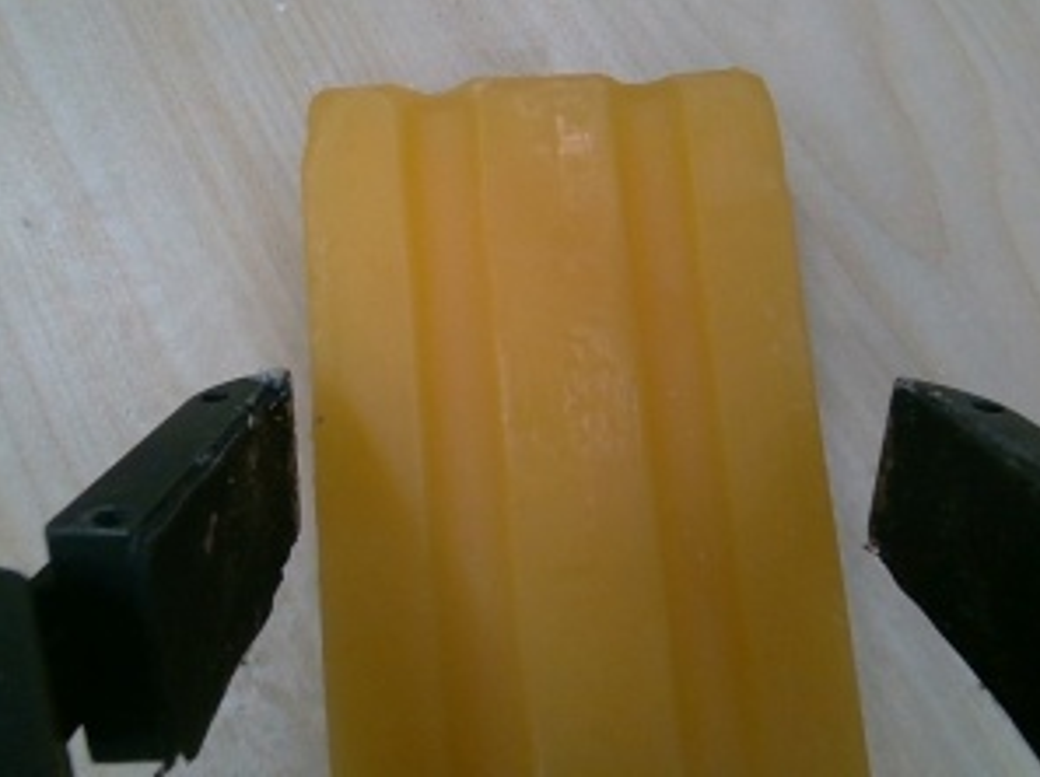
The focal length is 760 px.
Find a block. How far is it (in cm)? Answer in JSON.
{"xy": [565, 372], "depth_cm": 10.8}
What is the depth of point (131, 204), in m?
0.137
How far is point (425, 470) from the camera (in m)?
0.104
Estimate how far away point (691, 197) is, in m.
0.113
